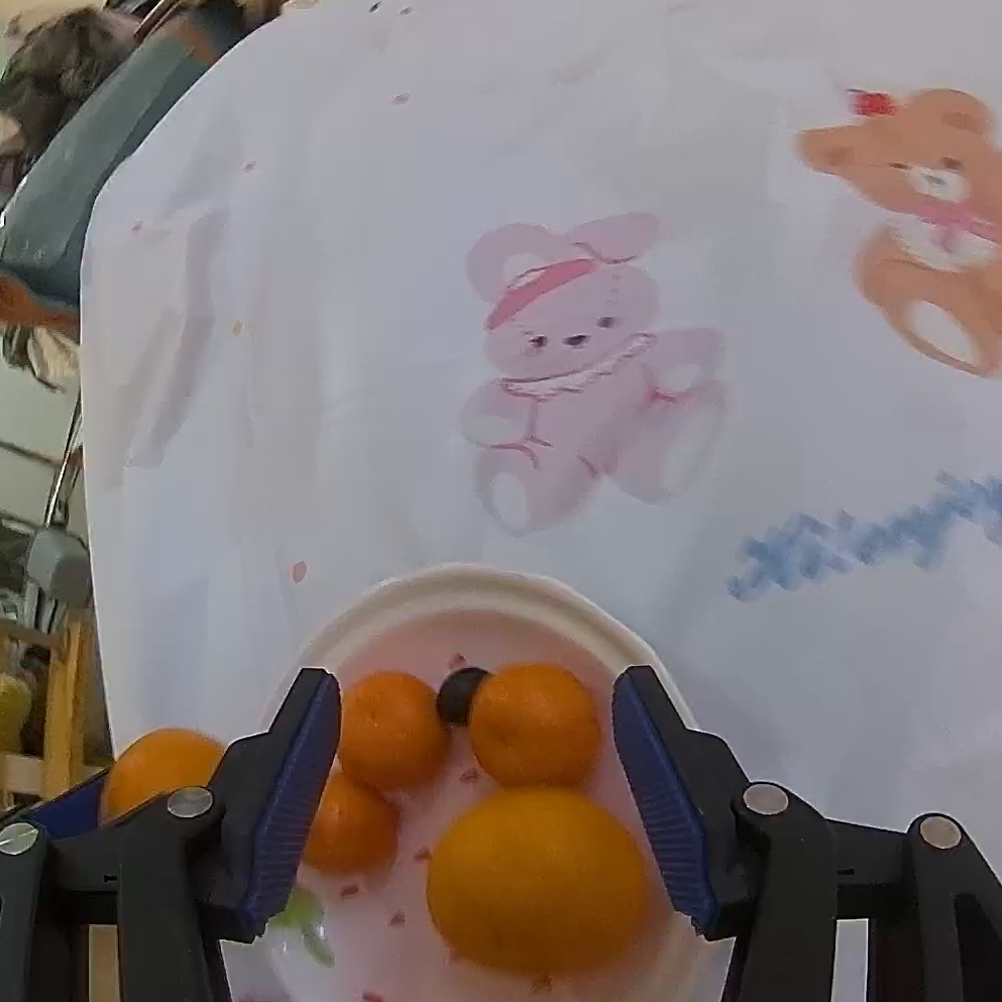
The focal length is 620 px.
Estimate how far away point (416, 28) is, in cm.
36.0
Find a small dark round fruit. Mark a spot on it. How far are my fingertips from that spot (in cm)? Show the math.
Where the fingertips would meet: pixel (480, 695), depth ≈ 12.9 cm
Small dark round fruit: pixel (456, 692), depth ≈ 21.4 cm
Forward = object depth - fingertip depth = 21.4 - 12.9 = 8.5 cm
Right of the fingertips ≈ -0.8 cm
Down from the fingertips ≈ 2.3 cm
Total distance = sqrt(forward^2 + right^2 + down^2) = sqrt(8.5^2 + (-0.8)^2 + 2.3^2) = 8.8 cm
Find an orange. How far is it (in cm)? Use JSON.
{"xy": [535, 879], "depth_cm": 13.9}
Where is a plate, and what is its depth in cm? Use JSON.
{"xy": [360, 957], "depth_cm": 20.5}
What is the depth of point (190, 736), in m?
0.192
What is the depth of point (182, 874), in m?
0.062
